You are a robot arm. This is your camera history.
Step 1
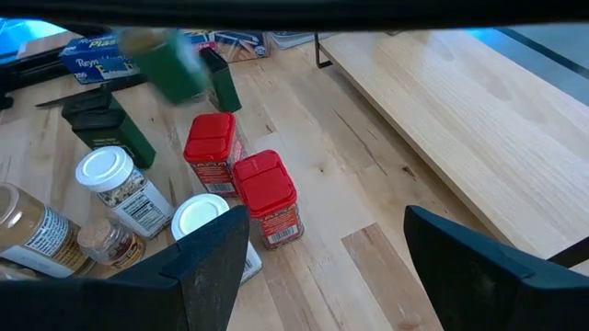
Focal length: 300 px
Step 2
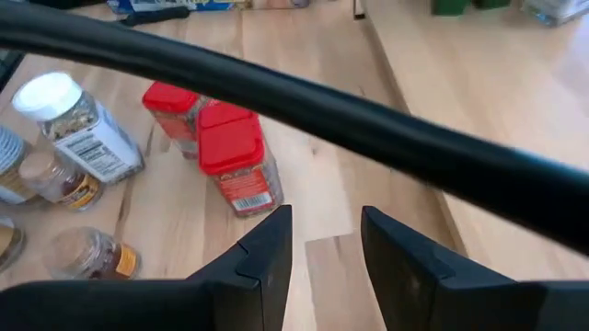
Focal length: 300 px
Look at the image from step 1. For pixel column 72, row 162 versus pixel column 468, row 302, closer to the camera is pixel column 468, row 302.
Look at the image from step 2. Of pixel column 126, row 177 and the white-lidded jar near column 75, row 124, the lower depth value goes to the white-lidded jar near column 75, row 124.
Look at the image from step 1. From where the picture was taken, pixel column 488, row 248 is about 0.071 metres away.
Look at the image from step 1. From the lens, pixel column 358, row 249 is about 0.305 metres away.
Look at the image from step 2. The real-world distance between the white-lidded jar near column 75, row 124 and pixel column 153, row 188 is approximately 0.087 metres.
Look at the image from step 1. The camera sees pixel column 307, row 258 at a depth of 0.305 metres.
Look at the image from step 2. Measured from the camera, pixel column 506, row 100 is 0.246 metres away.
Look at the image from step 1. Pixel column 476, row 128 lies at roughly 0.332 metres from the camera.
